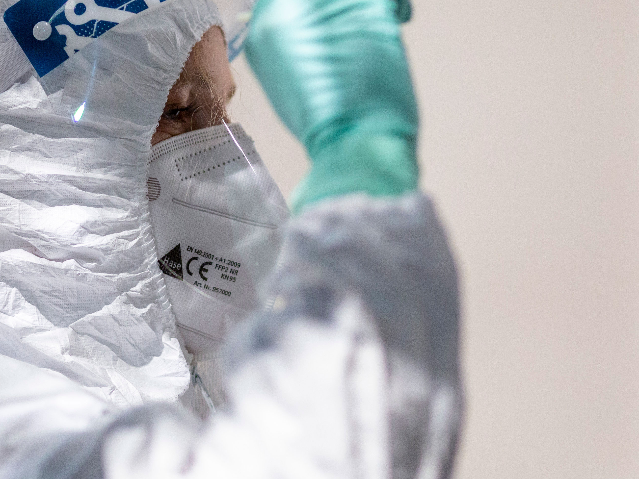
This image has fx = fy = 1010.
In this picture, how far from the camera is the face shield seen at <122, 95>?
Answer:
The depth is 57.5 cm.
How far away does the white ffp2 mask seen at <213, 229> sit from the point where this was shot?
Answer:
Looks like 59.9 cm.
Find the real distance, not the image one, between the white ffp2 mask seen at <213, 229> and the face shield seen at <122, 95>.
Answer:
Looks like 9.2 cm.
